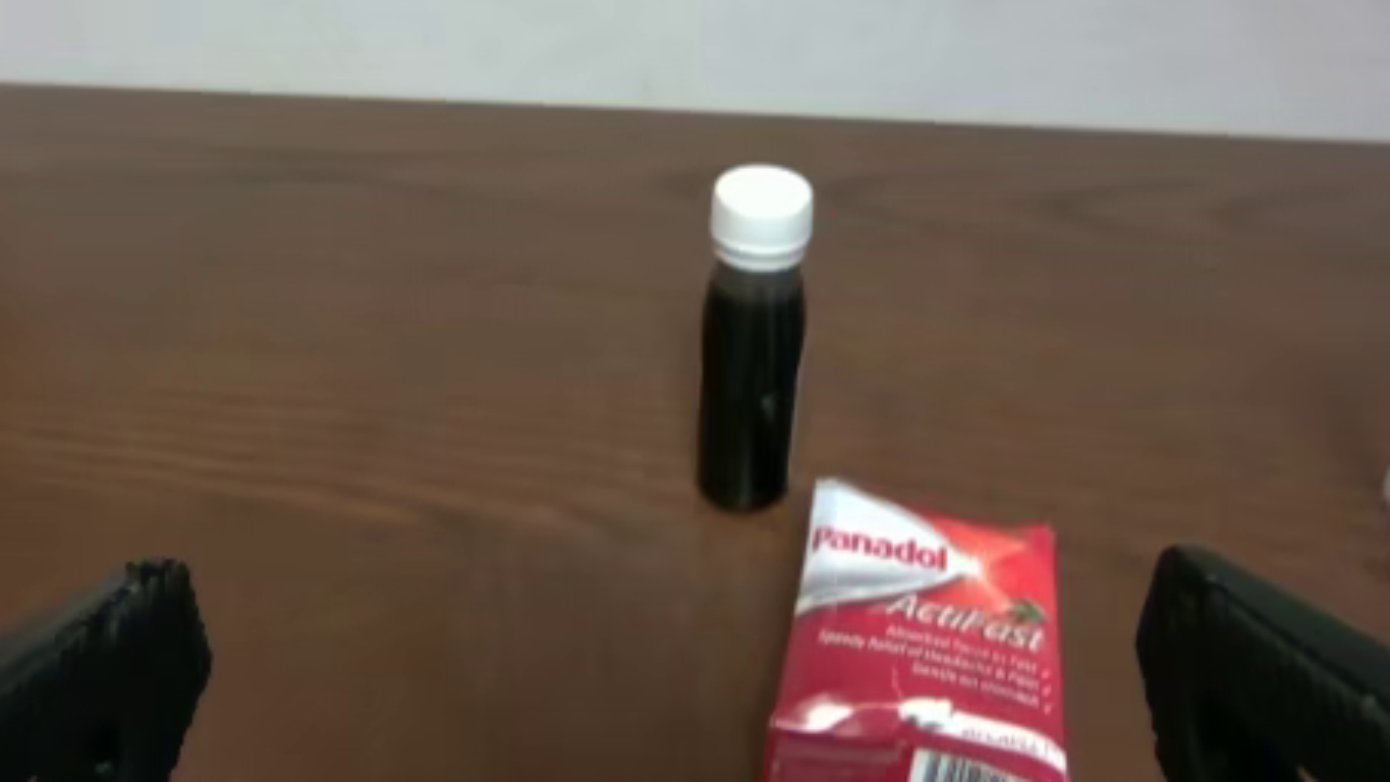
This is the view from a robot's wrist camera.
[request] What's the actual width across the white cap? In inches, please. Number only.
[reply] 1.1
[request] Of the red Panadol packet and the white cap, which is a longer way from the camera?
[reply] white cap
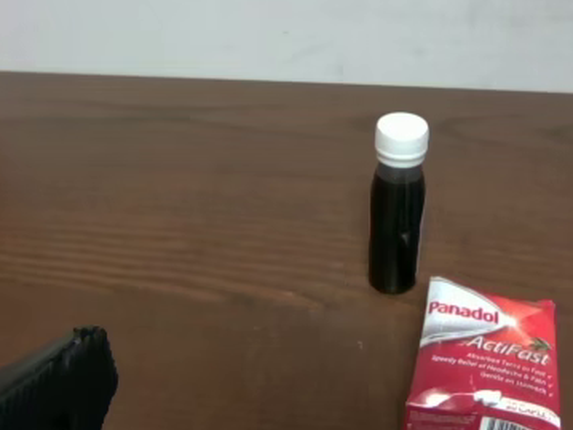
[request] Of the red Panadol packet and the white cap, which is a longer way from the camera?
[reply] white cap
